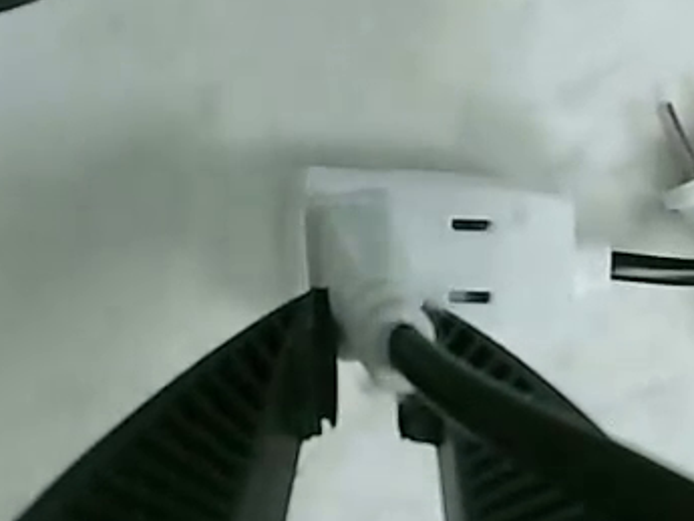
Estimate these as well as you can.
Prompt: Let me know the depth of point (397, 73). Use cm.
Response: Around 16.3 centimetres.

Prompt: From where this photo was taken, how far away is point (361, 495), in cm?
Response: About 17.1 centimetres.

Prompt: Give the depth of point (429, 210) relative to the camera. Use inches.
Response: Roughly 5.6 inches.

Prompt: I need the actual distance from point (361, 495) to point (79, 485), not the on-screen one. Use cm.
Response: Roughly 8.3 centimetres in a straight line.

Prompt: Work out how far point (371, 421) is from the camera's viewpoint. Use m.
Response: Somewhere near 0.169 metres.

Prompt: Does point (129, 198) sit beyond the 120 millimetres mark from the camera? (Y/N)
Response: Y

